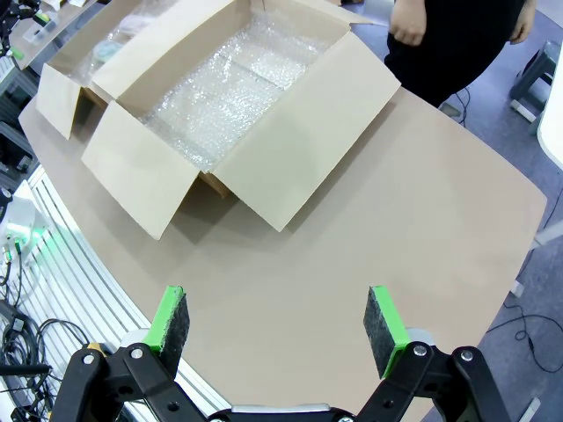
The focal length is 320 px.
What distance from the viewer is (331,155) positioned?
45.7 centimetres

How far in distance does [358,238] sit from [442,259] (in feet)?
0.439

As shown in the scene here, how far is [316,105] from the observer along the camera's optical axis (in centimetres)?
44.9

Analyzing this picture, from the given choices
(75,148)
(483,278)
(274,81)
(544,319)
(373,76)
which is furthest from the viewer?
(544,319)

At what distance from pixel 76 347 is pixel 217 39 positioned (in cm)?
76.8

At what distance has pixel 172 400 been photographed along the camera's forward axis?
2.86 inches

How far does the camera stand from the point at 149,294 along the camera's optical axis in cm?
47.9

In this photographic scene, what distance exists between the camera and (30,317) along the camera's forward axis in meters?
0.642

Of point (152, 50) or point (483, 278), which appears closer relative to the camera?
point (483, 278)

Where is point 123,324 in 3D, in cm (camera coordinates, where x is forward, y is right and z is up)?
(62.2, -35.1, -23.8)

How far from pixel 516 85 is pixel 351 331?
1.827 meters

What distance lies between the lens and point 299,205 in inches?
17.59

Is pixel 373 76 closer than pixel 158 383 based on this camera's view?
No

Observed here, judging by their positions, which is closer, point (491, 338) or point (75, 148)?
point (75, 148)

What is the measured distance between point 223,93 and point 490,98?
1658 millimetres

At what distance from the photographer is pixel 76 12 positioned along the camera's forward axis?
1014 mm

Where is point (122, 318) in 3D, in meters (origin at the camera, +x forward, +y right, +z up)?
(0.627, -0.355, -0.226)

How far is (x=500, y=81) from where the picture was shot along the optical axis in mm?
1507

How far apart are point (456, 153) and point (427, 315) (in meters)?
0.272

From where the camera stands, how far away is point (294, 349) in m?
0.426

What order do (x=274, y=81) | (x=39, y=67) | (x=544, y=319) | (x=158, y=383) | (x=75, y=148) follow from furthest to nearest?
(x=39, y=67) → (x=544, y=319) → (x=75, y=148) → (x=274, y=81) → (x=158, y=383)

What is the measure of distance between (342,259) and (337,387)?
185 millimetres

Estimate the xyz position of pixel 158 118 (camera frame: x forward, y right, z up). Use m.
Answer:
(0.569, -0.239, 0.192)
